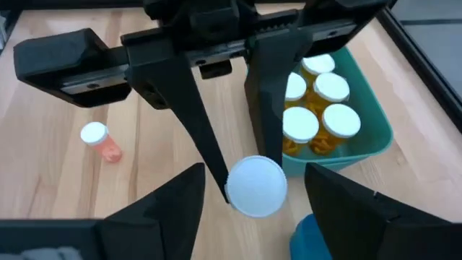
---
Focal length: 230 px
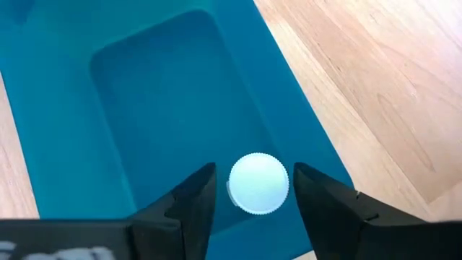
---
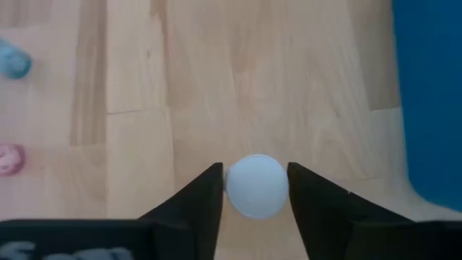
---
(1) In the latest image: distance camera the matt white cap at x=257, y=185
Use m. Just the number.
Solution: 0.093
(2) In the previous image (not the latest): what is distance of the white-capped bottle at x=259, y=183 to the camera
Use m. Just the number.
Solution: 0.099
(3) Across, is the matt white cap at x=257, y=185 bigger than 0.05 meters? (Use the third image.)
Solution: No
